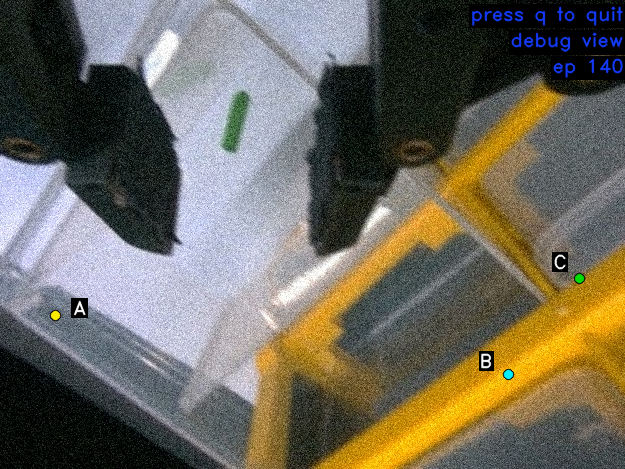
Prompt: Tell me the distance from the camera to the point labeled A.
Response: About 14 cm

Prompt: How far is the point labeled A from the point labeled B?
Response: About 14 cm

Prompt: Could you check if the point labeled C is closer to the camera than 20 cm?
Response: Yes

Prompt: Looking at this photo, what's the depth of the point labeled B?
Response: About 11 cm

